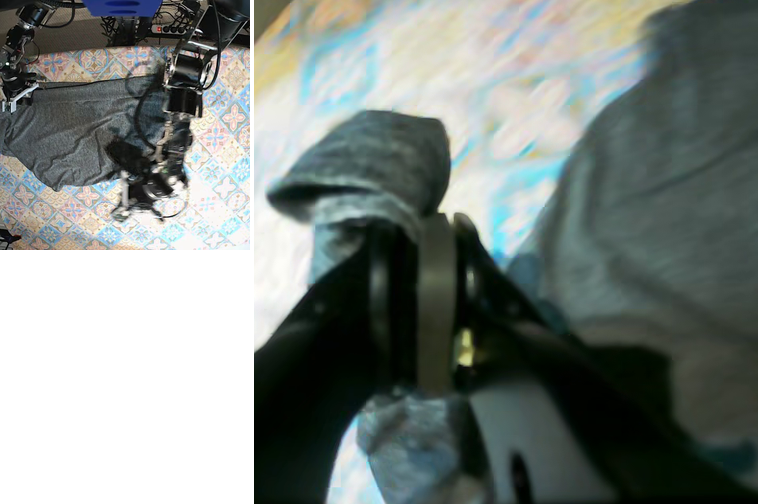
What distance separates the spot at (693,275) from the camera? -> 296mm
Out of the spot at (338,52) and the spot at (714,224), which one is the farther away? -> the spot at (338,52)
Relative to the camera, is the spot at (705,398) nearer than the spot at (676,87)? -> yes
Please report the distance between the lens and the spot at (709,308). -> 289mm
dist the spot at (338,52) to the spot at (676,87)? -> 293mm
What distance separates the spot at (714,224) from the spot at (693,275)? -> 35mm
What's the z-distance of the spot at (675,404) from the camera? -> 277mm
